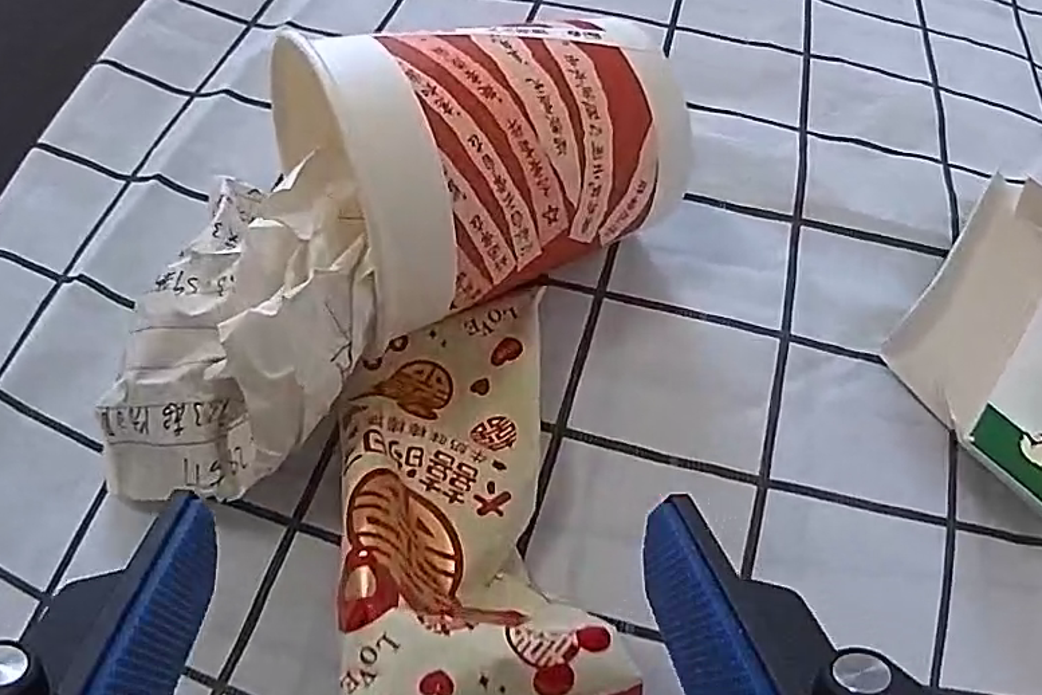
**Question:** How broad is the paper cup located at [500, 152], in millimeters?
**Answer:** 56

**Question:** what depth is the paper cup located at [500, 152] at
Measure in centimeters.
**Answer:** 15.6

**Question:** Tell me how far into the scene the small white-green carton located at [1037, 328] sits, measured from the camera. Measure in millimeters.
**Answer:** 152

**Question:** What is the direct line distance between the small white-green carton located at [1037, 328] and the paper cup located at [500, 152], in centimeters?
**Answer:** 13.0

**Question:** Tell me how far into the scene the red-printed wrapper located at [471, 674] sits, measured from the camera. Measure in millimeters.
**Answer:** 110

